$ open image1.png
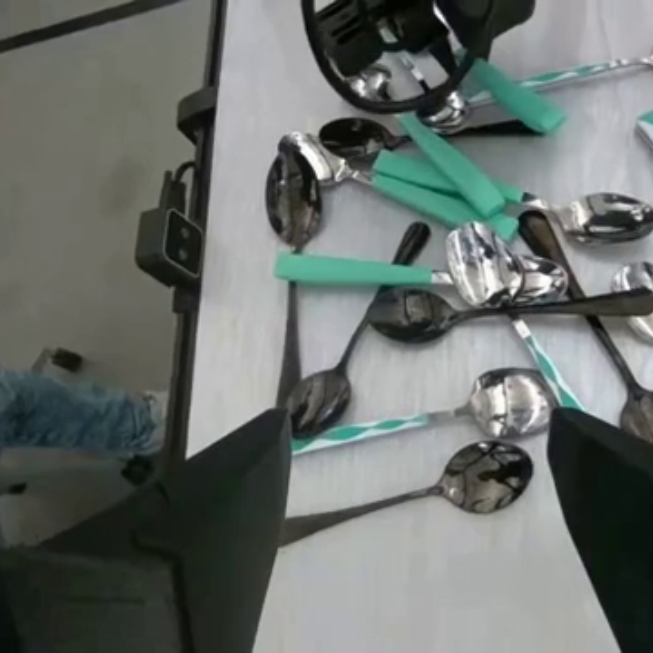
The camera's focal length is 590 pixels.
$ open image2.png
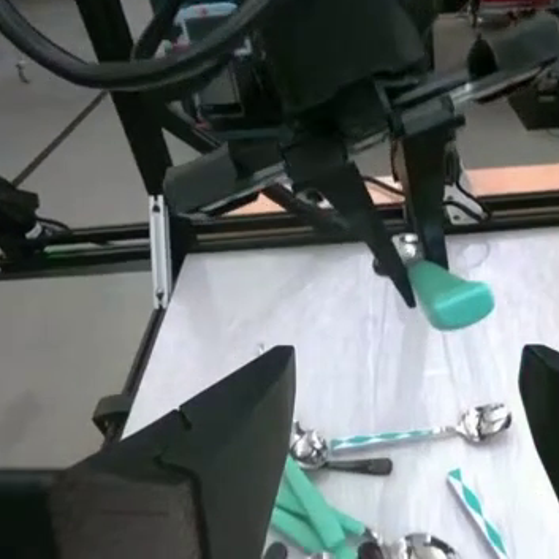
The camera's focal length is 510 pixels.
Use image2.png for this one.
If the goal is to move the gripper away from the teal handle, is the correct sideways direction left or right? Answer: left
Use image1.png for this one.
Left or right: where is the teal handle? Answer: right
